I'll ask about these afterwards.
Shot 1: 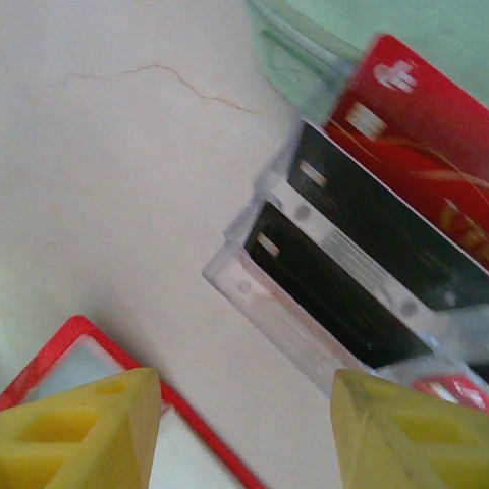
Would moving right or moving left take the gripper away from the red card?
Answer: left
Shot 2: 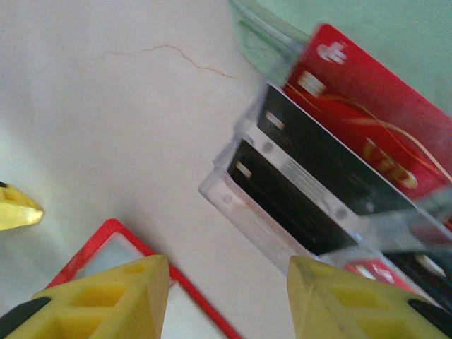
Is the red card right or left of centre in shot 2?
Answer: right
